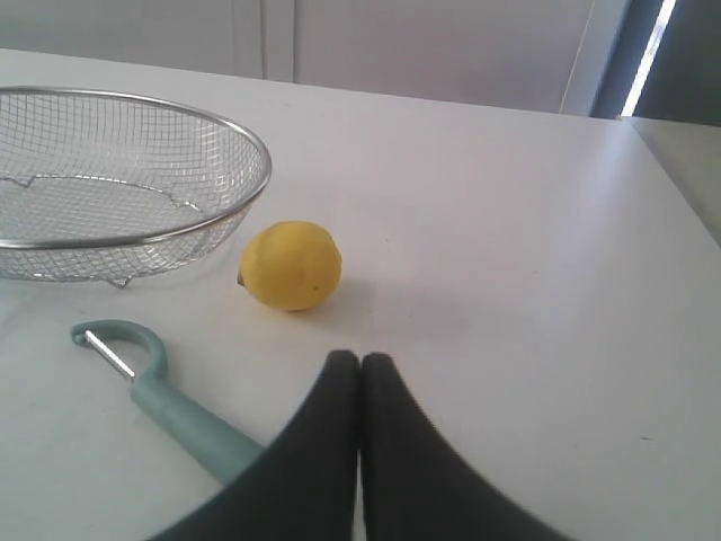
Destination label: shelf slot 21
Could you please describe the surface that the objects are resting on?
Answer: A plain white tabletop
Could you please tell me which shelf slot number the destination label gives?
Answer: The destination label gives shelf slot 21.
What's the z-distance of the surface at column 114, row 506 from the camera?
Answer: 25.7 centimetres
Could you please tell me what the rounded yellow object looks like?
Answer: A lemon
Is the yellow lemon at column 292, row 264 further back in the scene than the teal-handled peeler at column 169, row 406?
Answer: yep
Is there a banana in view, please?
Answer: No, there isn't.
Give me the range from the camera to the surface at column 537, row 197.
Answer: 52.4 centimetres
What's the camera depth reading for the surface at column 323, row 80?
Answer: 109.3 centimetres
